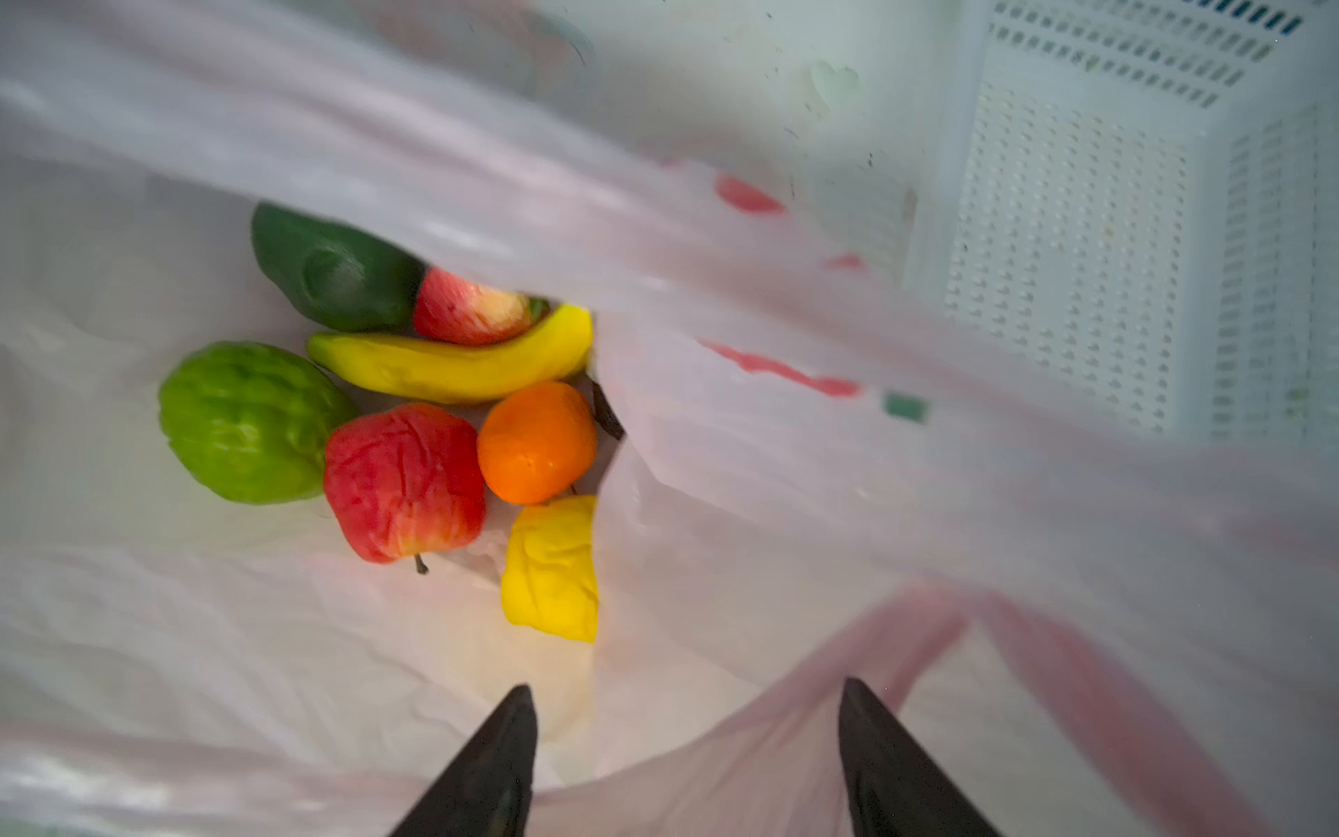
Does the orange at x=537, y=434 measure less than 37 mm from side to side? Answer yes or no.
no
At what distance from the camera does the bumpy green round fruit at x=253, y=411 appear?
Its depth is about 197 mm.
